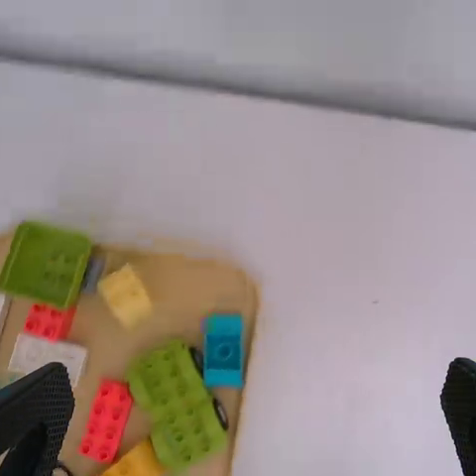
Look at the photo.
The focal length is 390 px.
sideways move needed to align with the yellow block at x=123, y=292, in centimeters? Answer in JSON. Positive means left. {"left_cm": 11.8}
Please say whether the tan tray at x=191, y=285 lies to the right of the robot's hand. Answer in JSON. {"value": false}
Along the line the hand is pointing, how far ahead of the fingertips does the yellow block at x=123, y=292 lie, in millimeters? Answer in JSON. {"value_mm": 216}
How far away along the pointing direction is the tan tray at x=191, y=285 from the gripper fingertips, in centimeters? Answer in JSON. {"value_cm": 23.7}
